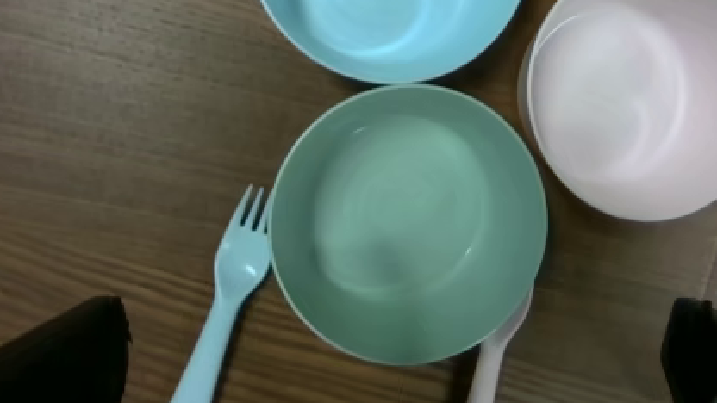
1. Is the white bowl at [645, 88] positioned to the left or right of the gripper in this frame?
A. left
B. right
B
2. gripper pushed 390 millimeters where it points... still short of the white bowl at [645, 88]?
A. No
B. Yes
A
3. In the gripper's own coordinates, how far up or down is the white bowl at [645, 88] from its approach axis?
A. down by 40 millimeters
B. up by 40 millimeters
A
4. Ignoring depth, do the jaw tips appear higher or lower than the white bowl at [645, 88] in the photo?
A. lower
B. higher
A
